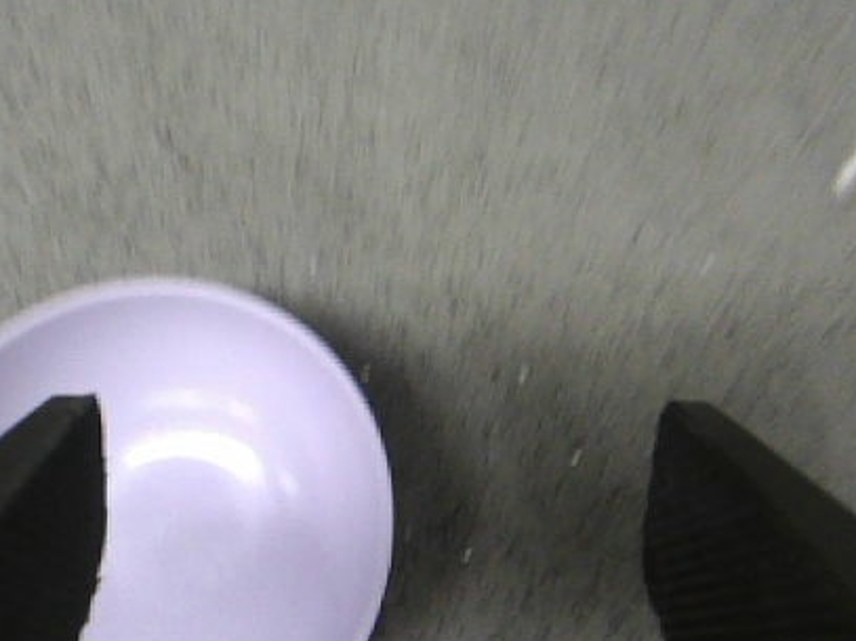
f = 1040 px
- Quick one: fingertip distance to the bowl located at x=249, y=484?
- 19.8 cm.
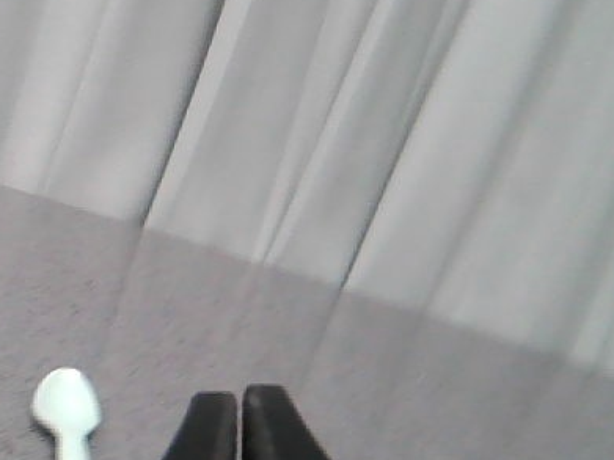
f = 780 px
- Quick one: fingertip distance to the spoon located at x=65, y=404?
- 28.1 cm.
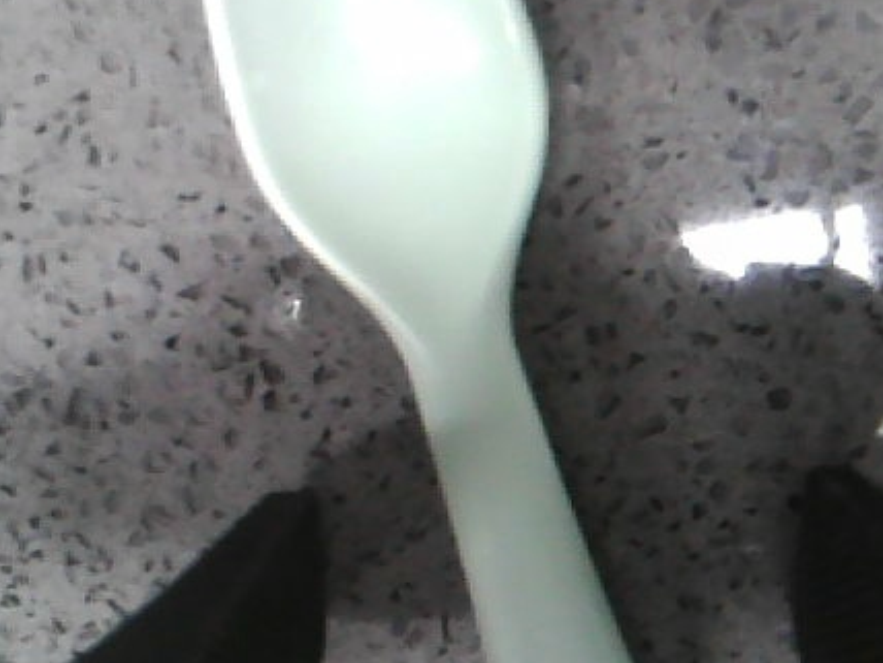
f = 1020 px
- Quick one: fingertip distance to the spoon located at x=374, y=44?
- 6.1 cm.
